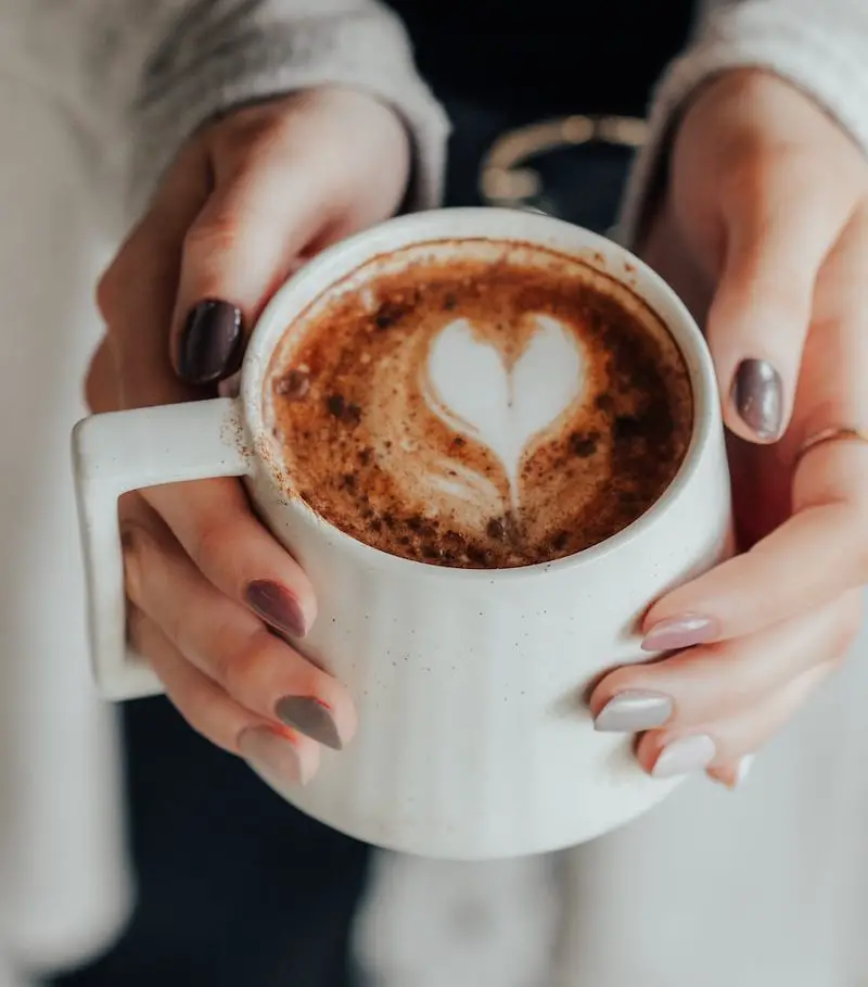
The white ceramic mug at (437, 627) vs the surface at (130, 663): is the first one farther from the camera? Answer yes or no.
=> no
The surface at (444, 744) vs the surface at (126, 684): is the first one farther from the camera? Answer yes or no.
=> no
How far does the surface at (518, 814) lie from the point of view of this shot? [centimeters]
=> 36.5cm
